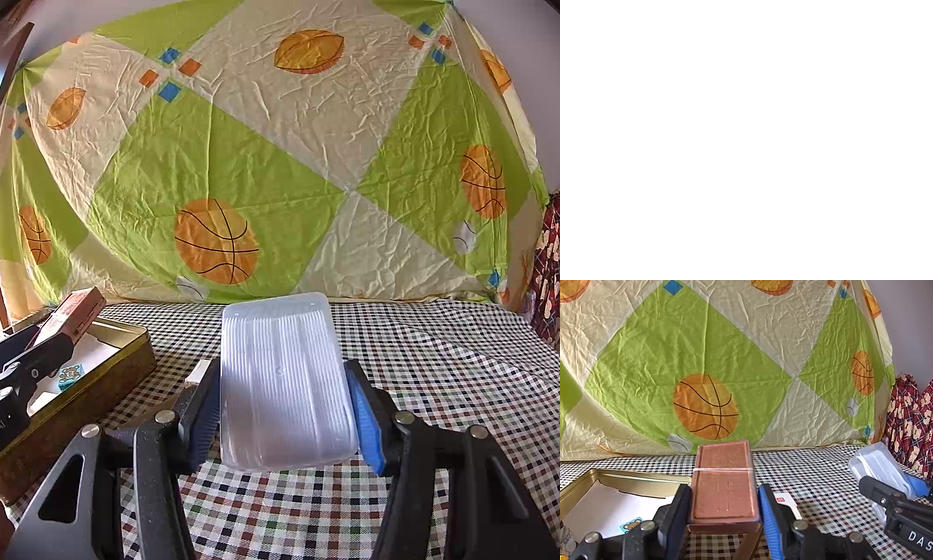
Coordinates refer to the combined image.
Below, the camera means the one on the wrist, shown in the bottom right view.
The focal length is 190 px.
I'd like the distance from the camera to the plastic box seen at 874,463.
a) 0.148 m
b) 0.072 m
a

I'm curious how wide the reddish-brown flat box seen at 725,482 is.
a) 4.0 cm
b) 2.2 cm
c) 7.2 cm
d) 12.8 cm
a

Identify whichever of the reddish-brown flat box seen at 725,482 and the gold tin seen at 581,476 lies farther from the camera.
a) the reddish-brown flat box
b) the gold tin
b

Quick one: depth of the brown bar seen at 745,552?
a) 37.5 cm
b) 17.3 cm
b

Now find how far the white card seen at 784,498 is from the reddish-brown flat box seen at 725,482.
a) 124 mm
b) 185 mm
b

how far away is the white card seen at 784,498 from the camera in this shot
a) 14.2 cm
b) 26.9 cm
b

